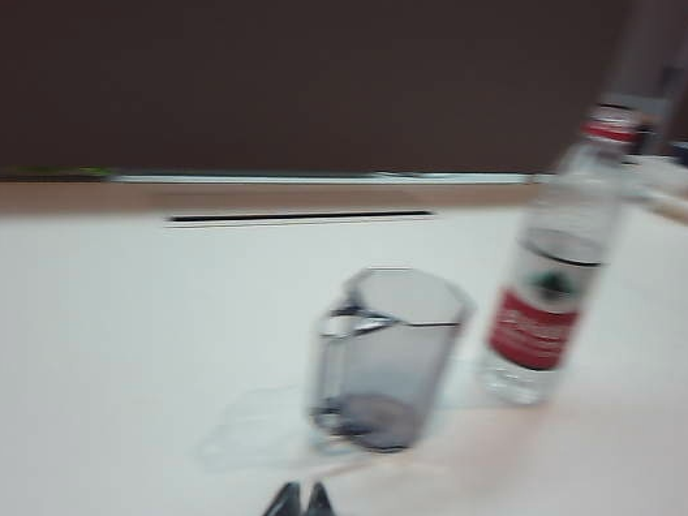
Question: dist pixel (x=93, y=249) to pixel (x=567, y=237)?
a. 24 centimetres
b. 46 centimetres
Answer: b. 46 centimetres

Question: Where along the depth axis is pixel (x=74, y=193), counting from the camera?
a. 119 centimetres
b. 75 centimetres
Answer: b. 75 centimetres

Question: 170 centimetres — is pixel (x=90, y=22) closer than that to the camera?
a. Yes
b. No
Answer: a. Yes

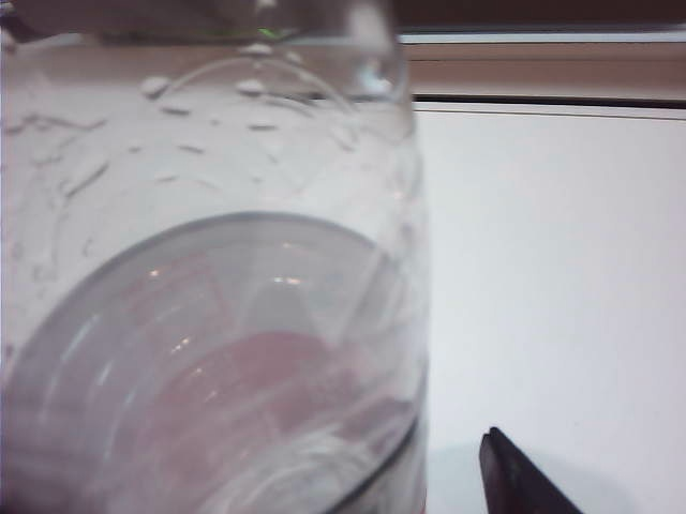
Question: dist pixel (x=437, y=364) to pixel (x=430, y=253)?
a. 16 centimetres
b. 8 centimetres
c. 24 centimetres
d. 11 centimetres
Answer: b. 8 centimetres

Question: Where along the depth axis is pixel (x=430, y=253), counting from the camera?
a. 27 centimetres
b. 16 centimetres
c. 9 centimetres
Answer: a. 27 centimetres

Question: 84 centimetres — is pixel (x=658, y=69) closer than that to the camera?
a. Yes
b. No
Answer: a. Yes

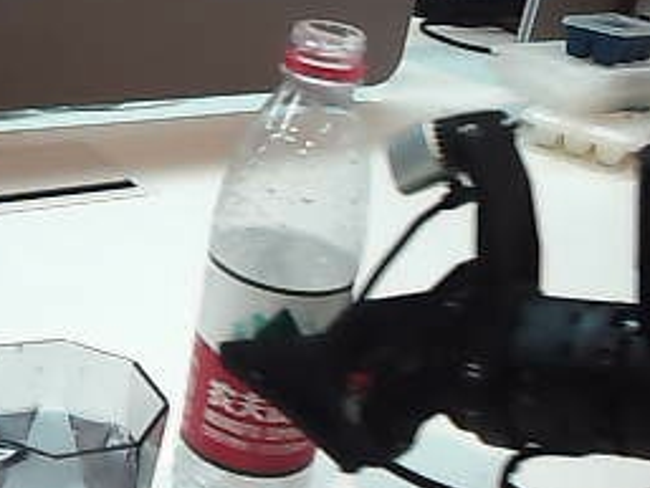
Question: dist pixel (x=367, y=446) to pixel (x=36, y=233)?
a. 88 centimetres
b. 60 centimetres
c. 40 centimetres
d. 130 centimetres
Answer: c. 40 centimetres

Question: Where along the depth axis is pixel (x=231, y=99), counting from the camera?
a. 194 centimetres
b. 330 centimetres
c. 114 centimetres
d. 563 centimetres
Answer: c. 114 centimetres

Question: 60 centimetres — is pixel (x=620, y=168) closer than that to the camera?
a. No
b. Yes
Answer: a. No

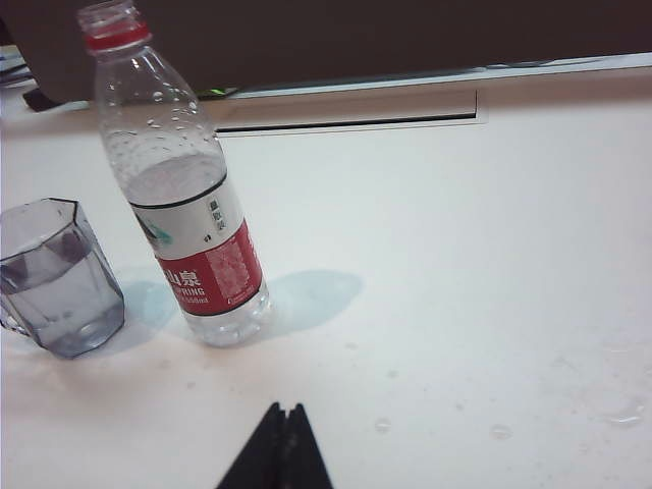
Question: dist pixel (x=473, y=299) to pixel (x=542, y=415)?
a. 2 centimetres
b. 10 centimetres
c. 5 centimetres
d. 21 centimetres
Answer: b. 10 centimetres

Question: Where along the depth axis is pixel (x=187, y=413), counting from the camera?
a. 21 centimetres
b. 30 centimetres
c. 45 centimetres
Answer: b. 30 centimetres

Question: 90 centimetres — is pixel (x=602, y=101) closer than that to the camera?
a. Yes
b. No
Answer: a. Yes

